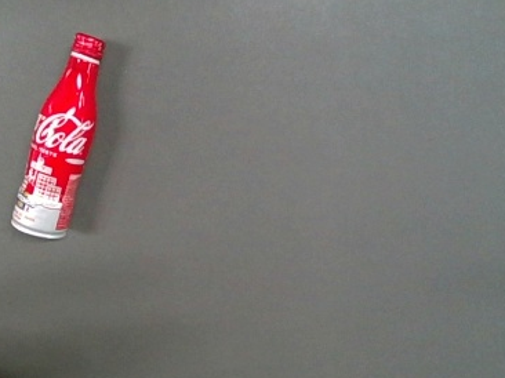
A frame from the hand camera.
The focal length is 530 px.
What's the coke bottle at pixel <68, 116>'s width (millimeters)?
Around 51 mm.

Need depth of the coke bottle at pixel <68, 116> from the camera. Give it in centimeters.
Around 46.6 cm.

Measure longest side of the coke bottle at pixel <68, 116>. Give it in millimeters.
Around 184 mm.

